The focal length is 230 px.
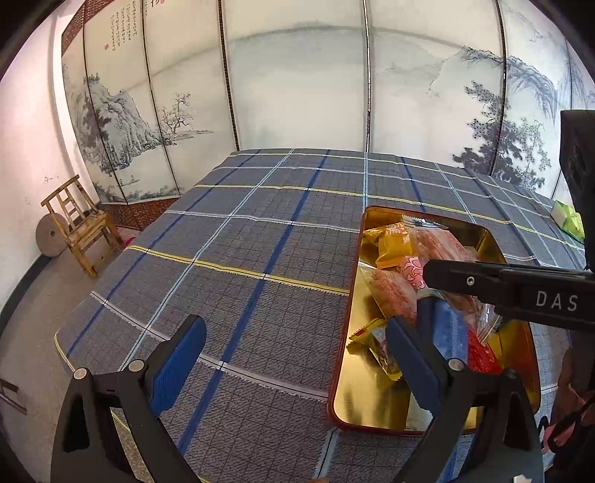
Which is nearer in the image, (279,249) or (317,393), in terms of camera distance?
(317,393)

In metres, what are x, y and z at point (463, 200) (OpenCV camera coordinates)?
(0.348, -0.110, 0.374)

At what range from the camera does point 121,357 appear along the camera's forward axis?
17.3 centimetres

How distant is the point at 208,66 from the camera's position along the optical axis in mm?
615

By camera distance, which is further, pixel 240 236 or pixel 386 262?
pixel 240 236

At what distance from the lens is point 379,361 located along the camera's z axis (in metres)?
0.162

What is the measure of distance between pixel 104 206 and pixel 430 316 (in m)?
2.099

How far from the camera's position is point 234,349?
189 millimetres

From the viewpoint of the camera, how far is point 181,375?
0.078m

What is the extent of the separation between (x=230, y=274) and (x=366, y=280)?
0.153 meters

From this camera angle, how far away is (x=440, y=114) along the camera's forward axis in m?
0.542

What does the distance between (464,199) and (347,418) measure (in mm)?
456

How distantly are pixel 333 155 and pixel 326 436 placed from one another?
23.26 inches

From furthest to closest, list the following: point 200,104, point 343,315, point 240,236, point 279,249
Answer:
point 200,104, point 240,236, point 279,249, point 343,315

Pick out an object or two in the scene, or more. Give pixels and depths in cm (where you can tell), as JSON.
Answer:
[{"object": "tin", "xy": [364, 401], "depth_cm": 14.6}, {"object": "green packet", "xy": [569, 219]}, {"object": "painted folding screen", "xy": [298, 93], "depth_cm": 63.7}, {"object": "wooden chair", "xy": [78, 226]}, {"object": "plaid tablecloth", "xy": [242, 241], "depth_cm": 30.6}]

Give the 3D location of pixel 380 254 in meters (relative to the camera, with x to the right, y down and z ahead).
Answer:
(0.098, 0.002, 0.253)

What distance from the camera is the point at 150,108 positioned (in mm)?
810

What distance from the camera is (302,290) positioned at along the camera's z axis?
0.776 ft
